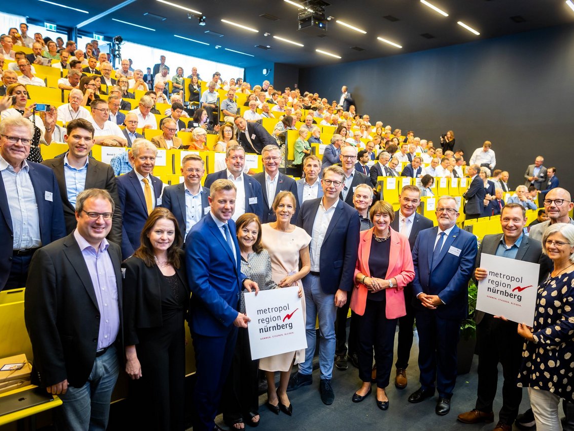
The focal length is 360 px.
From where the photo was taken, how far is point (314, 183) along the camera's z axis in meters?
3.93

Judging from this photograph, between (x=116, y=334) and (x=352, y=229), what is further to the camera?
(x=352, y=229)

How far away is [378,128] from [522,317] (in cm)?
1090

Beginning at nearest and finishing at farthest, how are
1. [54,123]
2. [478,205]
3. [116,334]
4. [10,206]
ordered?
[116,334] → [10,206] → [54,123] → [478,205]

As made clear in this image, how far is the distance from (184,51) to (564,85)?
48.7ft

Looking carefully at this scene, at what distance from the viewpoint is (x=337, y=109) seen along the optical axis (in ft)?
42.3

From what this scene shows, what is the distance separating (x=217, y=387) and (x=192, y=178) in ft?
5.32

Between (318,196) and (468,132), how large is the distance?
37.6 ft

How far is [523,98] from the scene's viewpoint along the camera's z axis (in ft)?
38.8

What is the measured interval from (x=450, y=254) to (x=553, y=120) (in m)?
11.5

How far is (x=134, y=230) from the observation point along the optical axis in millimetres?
2913

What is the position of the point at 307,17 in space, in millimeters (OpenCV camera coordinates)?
(577, -5500, 10077)

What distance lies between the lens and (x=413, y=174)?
25.9 feet

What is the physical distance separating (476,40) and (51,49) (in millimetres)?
13148

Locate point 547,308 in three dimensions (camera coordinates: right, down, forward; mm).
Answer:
(1552, 554, 2151)

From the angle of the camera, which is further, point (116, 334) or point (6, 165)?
point (6, 165)

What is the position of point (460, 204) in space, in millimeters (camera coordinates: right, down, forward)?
(3883, -236, 8078)

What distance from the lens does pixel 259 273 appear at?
2.47 metres

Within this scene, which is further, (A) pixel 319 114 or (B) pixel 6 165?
(A) pixel 319 114

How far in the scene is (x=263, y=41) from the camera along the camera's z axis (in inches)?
569

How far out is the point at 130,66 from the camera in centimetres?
1469

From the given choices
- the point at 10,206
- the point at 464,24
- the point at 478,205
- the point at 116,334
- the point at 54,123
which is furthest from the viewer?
the point at 464,24

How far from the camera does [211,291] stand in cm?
207
